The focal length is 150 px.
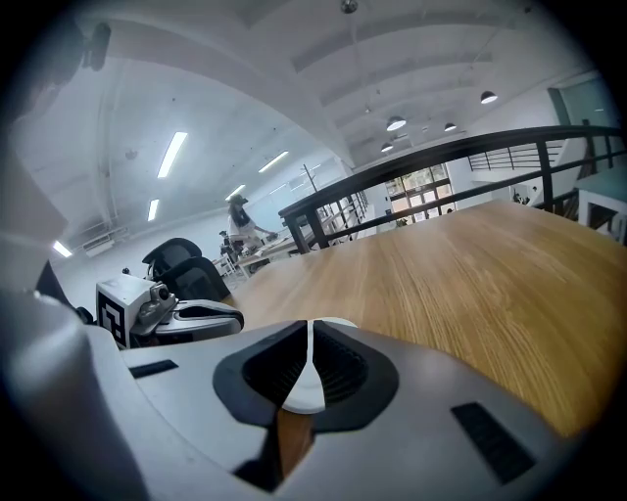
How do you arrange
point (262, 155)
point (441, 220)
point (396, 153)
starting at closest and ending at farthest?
1. point (441, 220)
2. point (262, 155)
3. point (396, 153)

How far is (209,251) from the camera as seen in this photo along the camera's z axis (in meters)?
5.556

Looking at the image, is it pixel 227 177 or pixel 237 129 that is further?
pixel 227 177

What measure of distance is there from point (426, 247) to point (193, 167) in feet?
17.722

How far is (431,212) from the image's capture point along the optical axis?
21.318 feet

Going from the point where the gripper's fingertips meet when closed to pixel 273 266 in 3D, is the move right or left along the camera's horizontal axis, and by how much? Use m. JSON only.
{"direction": "left", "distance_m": 0.193}

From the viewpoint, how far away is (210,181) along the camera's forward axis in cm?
456.5

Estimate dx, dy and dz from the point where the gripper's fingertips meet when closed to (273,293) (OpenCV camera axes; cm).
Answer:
(-11.6, 9.3, 37.0)

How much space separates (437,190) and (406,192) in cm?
179.4

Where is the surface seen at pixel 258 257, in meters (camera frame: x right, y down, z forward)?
(-0.538, 0.084, 1.472)

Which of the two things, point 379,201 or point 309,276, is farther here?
point 379,201

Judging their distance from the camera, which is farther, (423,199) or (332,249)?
(423,199)

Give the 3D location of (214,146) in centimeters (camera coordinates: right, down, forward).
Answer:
(-259.7, -279.5, 308.5)

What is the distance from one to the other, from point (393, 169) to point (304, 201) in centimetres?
45.7

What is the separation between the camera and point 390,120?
2573mm

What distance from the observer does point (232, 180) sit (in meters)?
5.317

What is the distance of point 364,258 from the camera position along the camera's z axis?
43.2 centimetres

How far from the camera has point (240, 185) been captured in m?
5.423

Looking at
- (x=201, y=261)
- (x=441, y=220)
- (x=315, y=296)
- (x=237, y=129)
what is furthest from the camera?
(x=237, y=129)

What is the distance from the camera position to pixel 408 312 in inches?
7.72

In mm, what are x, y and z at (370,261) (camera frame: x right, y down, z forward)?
(170, 34, 399)

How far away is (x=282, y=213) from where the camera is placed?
0.843 metres

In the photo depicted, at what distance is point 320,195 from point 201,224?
6612 millimetres

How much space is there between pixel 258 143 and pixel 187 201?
3.544 meters

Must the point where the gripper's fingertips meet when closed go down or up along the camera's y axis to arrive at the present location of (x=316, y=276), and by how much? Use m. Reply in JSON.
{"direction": "down", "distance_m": 0.032}

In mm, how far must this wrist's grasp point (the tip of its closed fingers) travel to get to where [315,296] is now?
259

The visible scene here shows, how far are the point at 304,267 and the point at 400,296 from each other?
1.308 ft
